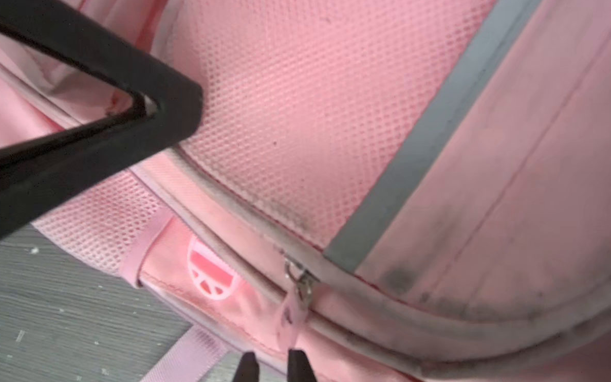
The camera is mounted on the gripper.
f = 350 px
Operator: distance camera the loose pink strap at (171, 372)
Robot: 20.5 centimetres
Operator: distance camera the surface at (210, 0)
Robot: 11.8 centimetres
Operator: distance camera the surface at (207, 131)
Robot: 11.0 centimetres
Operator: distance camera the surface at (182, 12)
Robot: 12.1 centimetres
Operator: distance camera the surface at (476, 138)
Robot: 10.3 centimetres
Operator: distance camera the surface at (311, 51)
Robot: 10.8 centimetres
